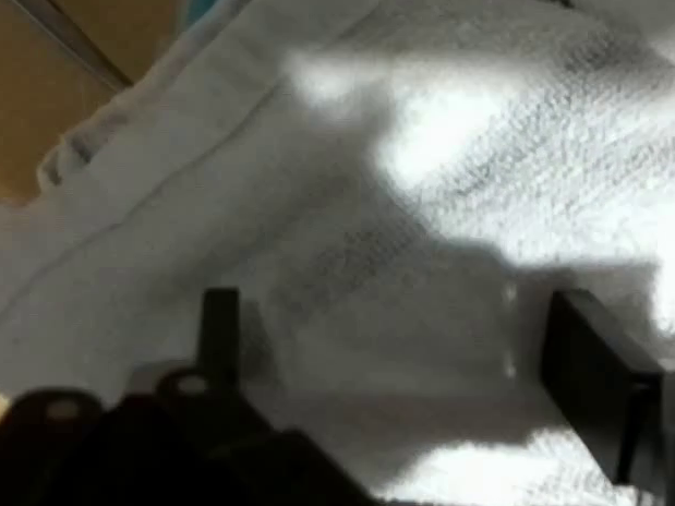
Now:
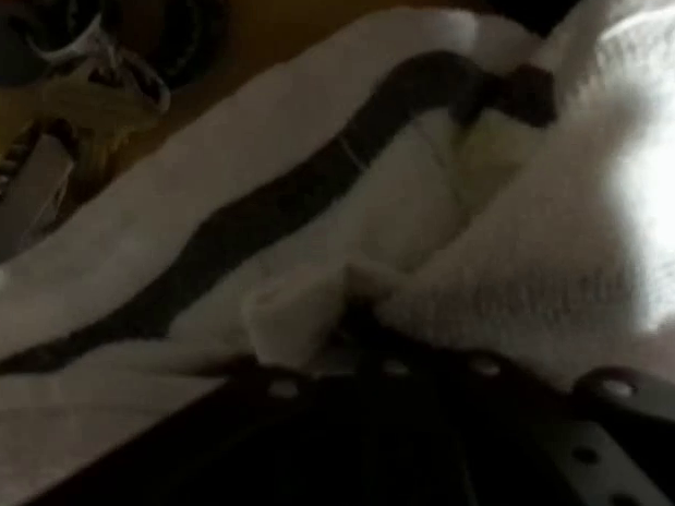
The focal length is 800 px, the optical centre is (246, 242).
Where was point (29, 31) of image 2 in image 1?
out of view
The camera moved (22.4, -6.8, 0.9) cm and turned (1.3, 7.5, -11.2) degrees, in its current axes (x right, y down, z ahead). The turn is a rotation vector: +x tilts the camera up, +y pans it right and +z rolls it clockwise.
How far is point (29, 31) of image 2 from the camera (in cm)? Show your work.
In image 1: out of view, so can't triangulate
Depth by eye: about 19.2 cm
